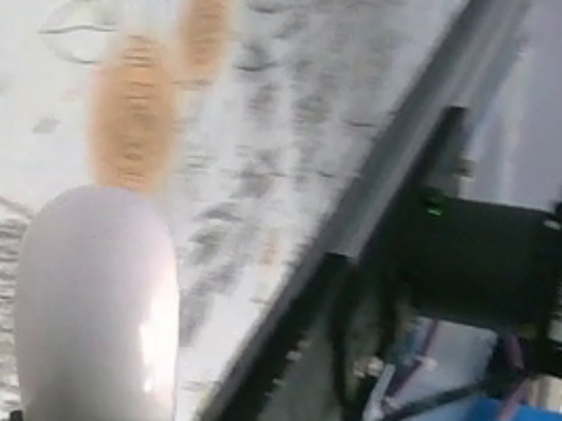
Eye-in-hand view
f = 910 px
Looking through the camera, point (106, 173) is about 218 millimetres away.
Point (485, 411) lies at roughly 873 millimetres from the camera.
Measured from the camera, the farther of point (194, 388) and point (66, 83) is point (194, 388).
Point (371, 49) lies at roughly 400 millimetres from the camera.
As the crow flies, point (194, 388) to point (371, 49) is 179 millimetres.
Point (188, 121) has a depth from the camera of 254 millimetres.
